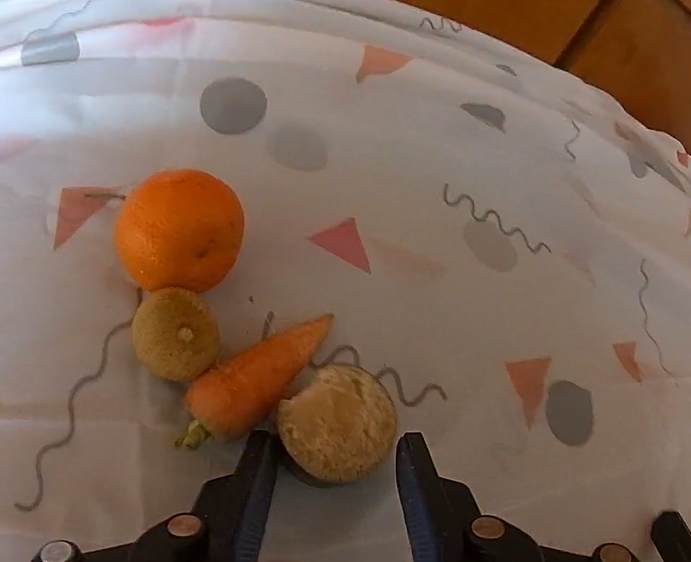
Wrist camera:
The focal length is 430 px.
How far is the point at (389, 415) from me, looking through this camera?
Options: 66 millimeters | 110 millimeters
-> 110 millimeters
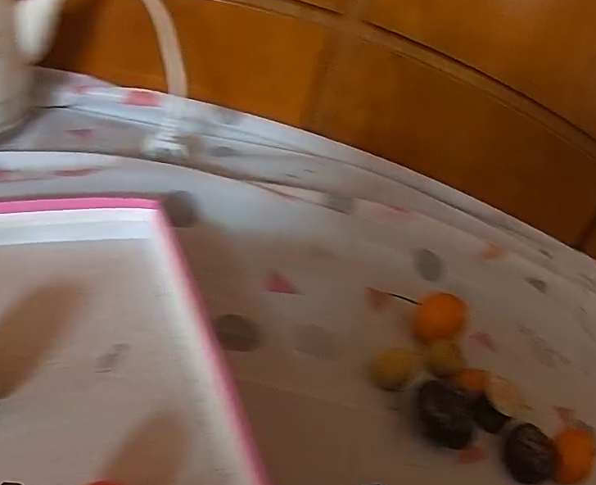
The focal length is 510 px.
How far is the point at (316, 472) from me, looking through this camera?
Options: 230 millimeters | 584 millimeters | 145 millimeters | 367 millimeters
-> 230 millimeters
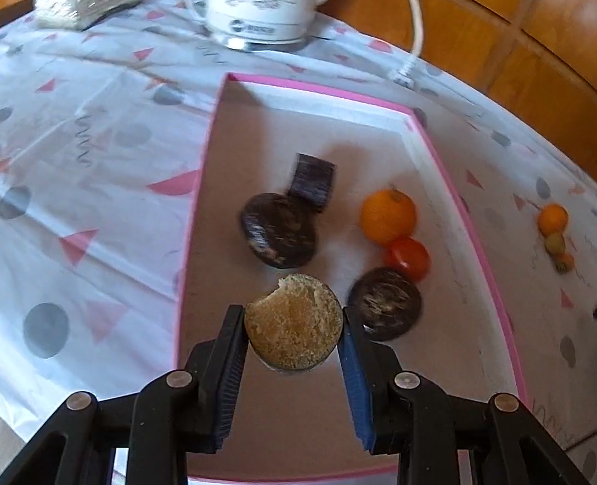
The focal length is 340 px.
How far is the point at (263, 11) from me, looking through this camera?
Options: 125 millimeters | 202 millimeters | 328 millimeters
-> 328 millimeters
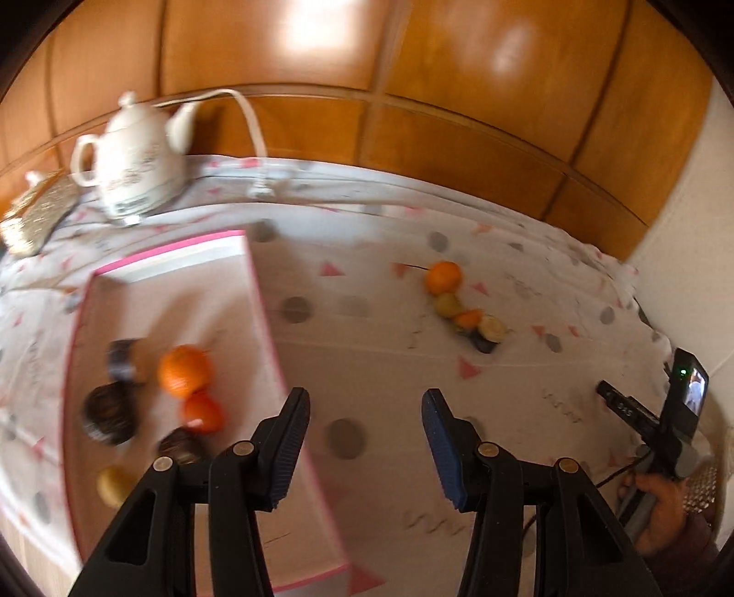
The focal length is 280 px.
How far is the point at (310, 147) from me, looking through this camera?
Options: 223 millimeters | 385 millimeters
-> 385 millimeters
